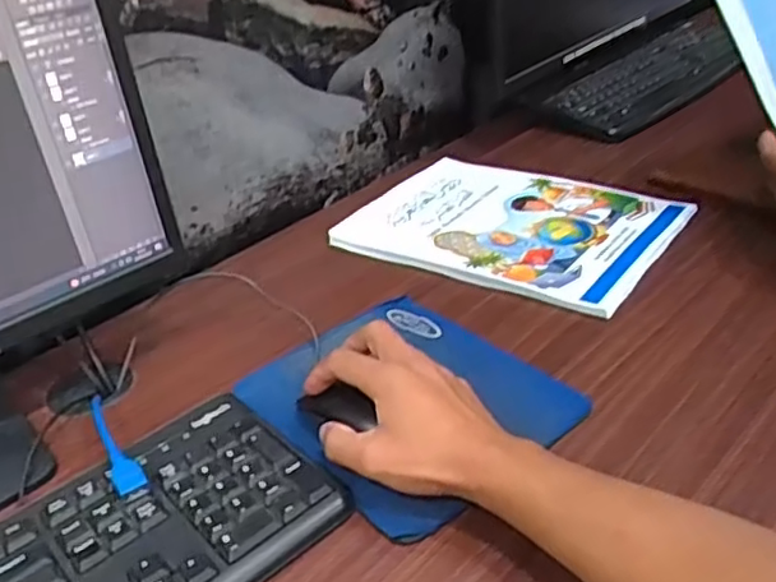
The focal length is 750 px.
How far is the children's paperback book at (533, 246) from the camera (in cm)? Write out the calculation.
Opposite edges: (329, 244), (695, 206)
Real size ≈ 36.2 cm
Size in pixels = sqrt((695 - 329)^2 + (244 - 206)^2) = 368 px
Distance from the camera = focal length * real size / size in pixels = 750 * 36.2 / 368 = 73.8 cm
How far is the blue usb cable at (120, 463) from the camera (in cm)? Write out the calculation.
Opposite edges: (91, 398), (140, 489)
Real size ≈ 6.7 cm
Size in pixels = sqrt((140 - 91)^2 + (489 - 398)^2) = 103 px
Distance from the camera = focal length * real size / size in pixels = 750 * 6.7 / 103 = 48.8 cm
